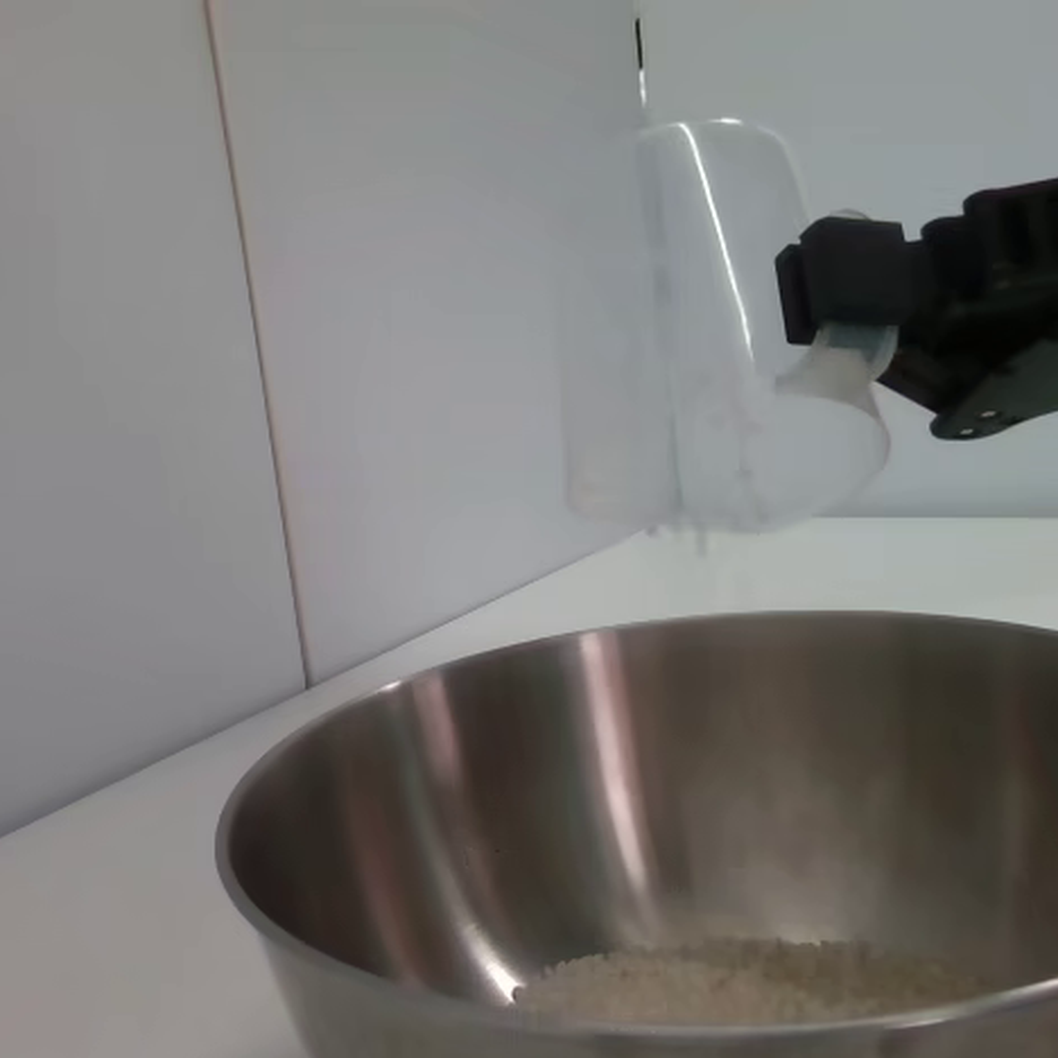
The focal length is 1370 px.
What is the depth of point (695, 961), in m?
0.38
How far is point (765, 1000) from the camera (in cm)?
35.7
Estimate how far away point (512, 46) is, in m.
0.81
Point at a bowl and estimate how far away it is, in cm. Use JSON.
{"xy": [631, 767], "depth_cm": 39.5}
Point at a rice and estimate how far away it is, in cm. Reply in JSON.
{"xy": [742, 984], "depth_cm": 36.5}
